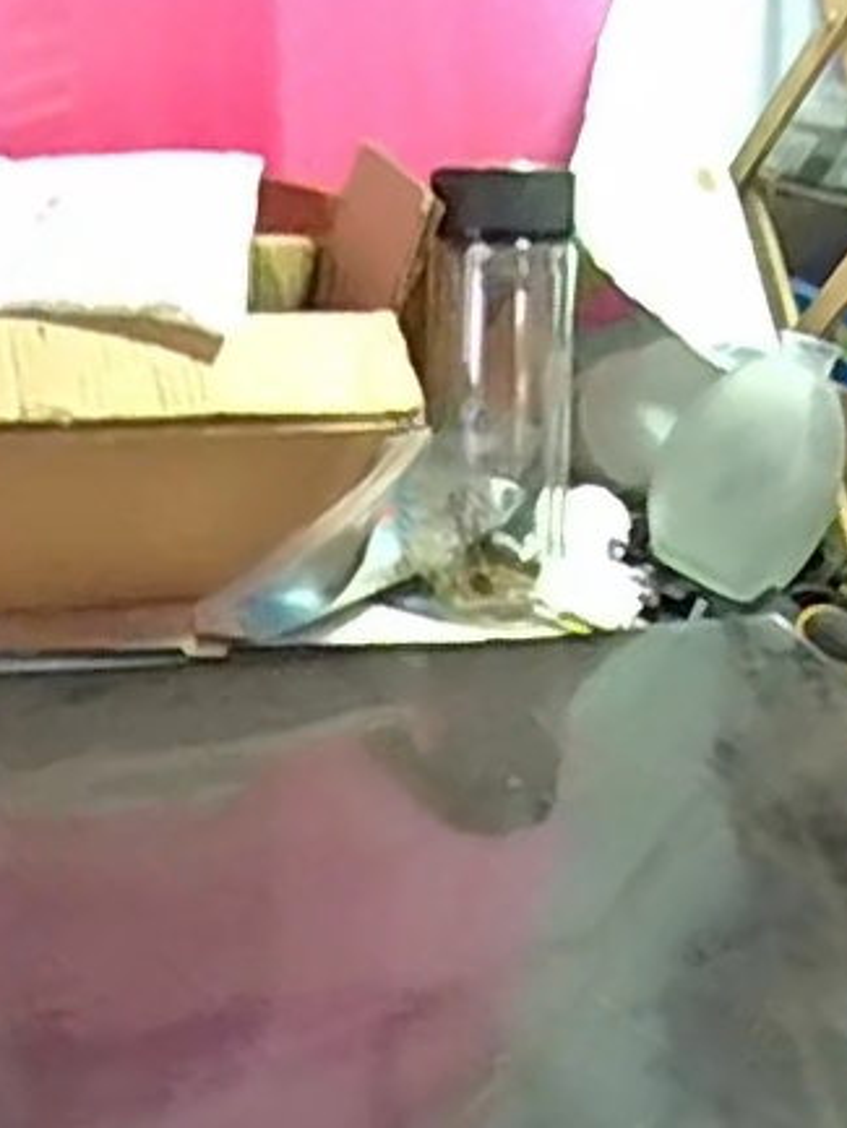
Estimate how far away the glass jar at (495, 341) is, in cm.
75.6
